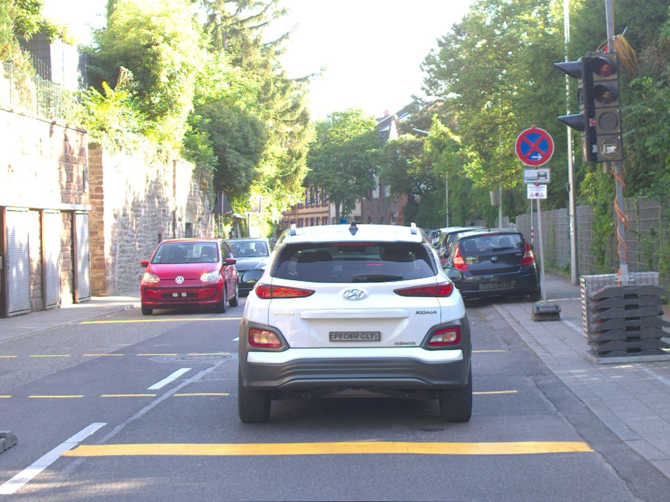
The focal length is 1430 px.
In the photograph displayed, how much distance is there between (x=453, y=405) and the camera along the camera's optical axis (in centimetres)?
1076

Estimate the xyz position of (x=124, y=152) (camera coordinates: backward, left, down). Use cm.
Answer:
(-3545, 520, -243)

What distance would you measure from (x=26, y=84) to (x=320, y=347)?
2354 cm

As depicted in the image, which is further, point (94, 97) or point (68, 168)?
point (94, 97)

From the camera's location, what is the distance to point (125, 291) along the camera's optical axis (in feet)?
117

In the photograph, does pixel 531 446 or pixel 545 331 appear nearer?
pixel 531 446

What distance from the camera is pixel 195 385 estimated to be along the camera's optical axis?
46.3 ft

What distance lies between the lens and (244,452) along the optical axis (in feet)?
32.6

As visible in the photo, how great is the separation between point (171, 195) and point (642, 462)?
32759 millimetres

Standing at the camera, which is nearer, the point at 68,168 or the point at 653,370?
the point at 653,370

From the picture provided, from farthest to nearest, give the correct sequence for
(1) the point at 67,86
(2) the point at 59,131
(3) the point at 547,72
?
(3) the point at 547,72
(1) the point at 67,86
(2) the point at 59,131

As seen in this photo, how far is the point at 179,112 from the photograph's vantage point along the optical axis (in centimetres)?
4080

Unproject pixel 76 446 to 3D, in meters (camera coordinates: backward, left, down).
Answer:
(-10.17, 1.83, 1.38)

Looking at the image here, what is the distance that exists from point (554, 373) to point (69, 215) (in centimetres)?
1730

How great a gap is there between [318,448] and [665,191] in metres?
15.1

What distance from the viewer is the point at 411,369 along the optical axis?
10.2m

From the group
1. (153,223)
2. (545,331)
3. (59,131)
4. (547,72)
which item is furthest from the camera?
(547,72)

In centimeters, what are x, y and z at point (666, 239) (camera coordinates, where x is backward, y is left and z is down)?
(-2430, -561, -20)

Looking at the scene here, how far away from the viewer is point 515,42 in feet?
175

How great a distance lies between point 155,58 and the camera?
39508 mm

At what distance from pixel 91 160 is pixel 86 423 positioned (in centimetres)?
2151

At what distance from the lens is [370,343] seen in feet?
33.9

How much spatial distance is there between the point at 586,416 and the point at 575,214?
3008cm
